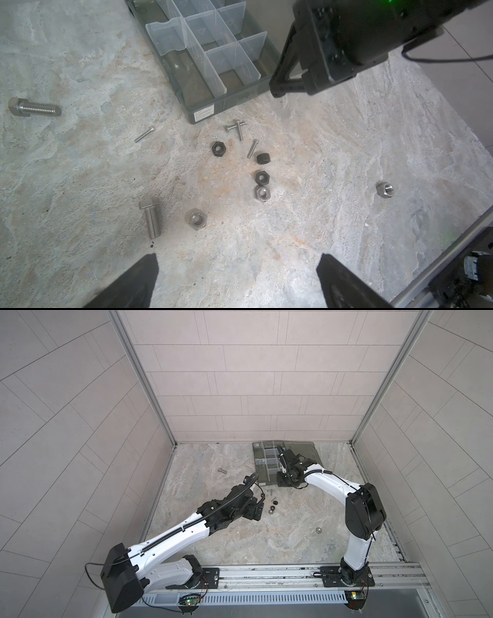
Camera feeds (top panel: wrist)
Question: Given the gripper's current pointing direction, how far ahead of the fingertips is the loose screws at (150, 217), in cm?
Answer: I'd say 11.4 cm.

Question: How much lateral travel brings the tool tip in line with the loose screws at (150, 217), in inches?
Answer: 4.5 in left, roughly.

